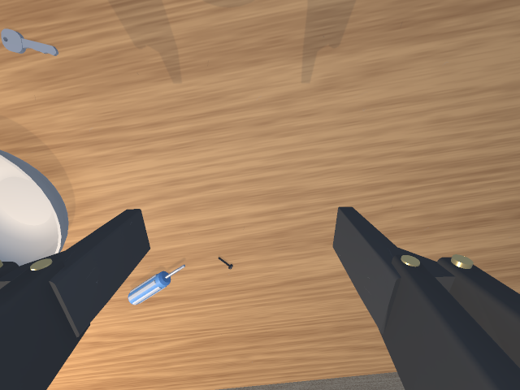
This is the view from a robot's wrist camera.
TCP line-up move for the key at pixel 22,44 (centimetres; positive means left and up) ... (23, 12)
the bowl at pixel 28,213 observed depth (centimetres) ... 27
forward reach from the gripper tips to the bolt at pixel 229,266 (centimetres) ... 15
